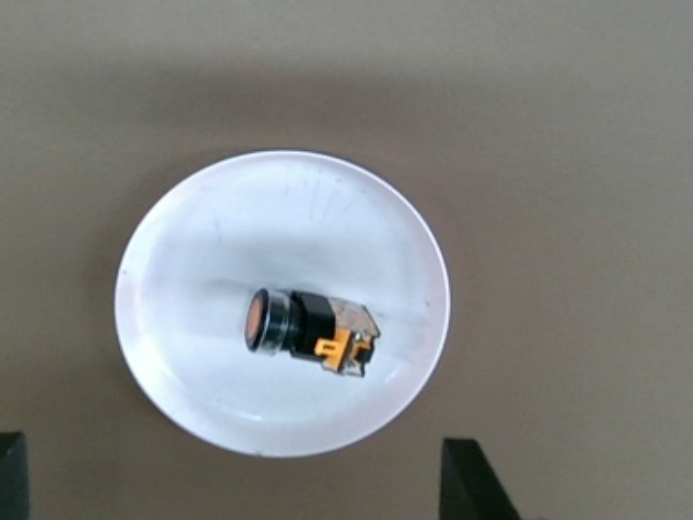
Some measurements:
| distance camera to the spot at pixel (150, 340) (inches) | 15.9 |
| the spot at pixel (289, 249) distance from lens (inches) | 15.6 |
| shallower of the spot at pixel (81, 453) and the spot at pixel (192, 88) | spot at pixel (192, 88) |
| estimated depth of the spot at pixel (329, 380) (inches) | 16.9 |
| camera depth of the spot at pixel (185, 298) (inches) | 15.8 |
